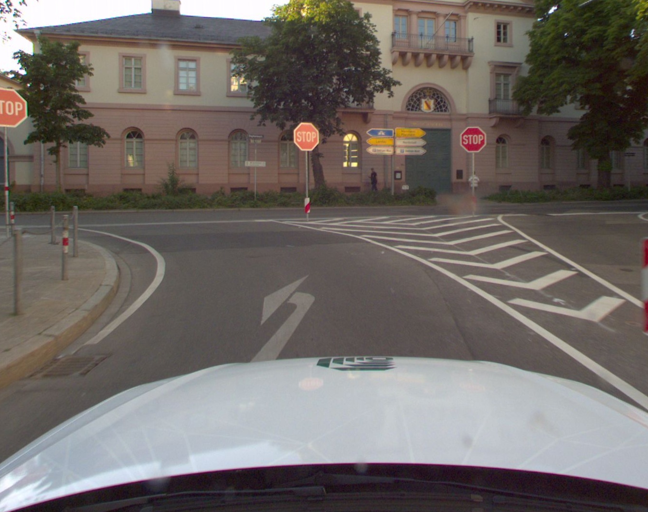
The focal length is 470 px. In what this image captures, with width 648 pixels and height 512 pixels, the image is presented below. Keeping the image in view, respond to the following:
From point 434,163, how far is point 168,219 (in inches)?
808

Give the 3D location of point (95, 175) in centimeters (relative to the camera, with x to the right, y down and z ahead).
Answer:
(-1314, -469, 2737)

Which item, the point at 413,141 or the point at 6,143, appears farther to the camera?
the point at 6,143

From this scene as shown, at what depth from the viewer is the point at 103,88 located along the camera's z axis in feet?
87.3

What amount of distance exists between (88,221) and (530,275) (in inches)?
542

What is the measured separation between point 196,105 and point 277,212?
41.3 feet

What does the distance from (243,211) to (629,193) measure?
22.9m

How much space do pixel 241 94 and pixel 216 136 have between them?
2.99m

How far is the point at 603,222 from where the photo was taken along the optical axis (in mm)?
14536

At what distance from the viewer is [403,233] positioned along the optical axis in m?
11.8

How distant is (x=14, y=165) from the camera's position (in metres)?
26.9

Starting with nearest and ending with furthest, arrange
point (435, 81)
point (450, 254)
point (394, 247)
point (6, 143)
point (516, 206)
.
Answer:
1. point (450, 254)
2. point (394, 247)
3. point (516, 206)
4. point (6, 143)
5. point (435, 81)

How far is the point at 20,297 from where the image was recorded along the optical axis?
5.23m

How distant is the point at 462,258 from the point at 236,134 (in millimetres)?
27539

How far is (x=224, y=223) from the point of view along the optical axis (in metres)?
14.7

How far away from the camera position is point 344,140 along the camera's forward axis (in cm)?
2927

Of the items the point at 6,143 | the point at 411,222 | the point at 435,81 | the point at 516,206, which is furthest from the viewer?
the point at 435,81

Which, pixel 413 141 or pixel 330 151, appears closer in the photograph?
pixel 413 141

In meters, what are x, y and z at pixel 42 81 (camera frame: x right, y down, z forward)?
(-12.60, -7.74, 20.67)

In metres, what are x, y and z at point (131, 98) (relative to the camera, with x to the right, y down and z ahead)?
(-11.28, -9.16, 26.97)

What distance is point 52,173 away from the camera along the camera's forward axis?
26.9 metres

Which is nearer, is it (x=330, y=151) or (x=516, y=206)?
(x=516, y=206)

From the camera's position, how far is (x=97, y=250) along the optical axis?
916 centimetres
